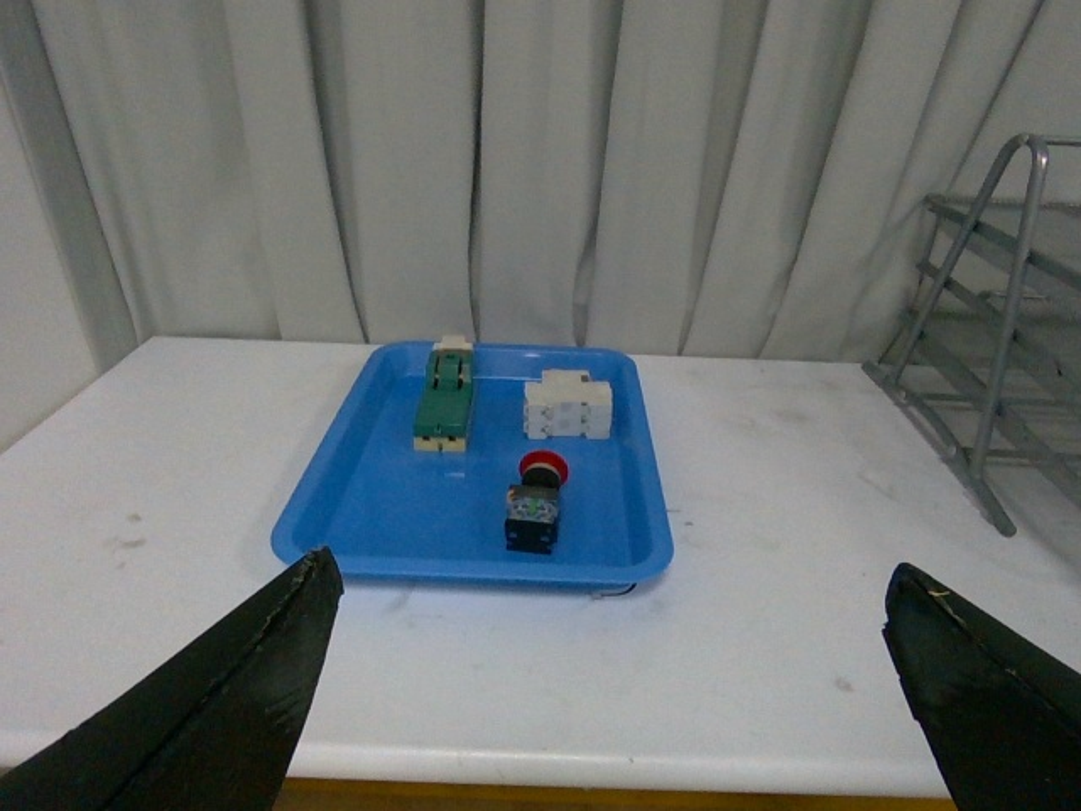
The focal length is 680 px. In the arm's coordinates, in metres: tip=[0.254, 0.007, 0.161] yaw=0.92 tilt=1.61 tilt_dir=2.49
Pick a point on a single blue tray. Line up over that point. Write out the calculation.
Single blue tray: pixel (370, 507)
Spot straight below the gripper: below the image
Offset right in the image: about -0.127 m
Offset up in the image: about 0.338 m
Image right, in the arm's axes = (cos(yaw), sin(yaw)) = (cos(0.92), sin(0.92)) = (0.606, 0.796)
Image up, in the arm's axes = (-sin(yaw), cos(yaw)) = (-0.796, 0.606)
Move = offset right * image right + offset up * image up = -0.127 * (0.606, 0.796) + 0.338 * (-0.796, 0.606) = (-0.346, 0.104) m
Target = tip + move = (0.254, 0.007) + (-0.346, 0.104) = (-0.092, 0.111) m
Length of the move = sqrt((-0.346)^2 + 0.104^2) = 0.361 m
Already lined up (within 0.02 m)? 0.361 >= 0.02, so no
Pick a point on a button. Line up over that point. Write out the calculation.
Button: pixel (536, 504)
Spot straight below the gripper: below the image
Offset right in the image: about -0.003 m
Offset up in the image: about 0.307 m
Image right, in the arm's axes = (cos(yaw), sin(yaw)) = (cos(0.92), sin(0.92)) = (0.606, 0.796)
Image up, in the arm's axes = (-sin(yaw), cos(yaw)) = (-0.796, 0.606)
Move = offset right * image right + offset up * image up = -0.003 * (0.606, 0.796) + 0.307 * (-0.796, 0.606) = (-0.246, 0.184) m
Target = tip + move = (0.254, 0.007) + (-0.246, 0.184) = (0.008, 0.191) m
Length of the move = sqrt((-0.246)^2 + 0.184^2) = 0.307 m
Already lined up (within 0.02 m)? 0.307 >= 0.02, so no
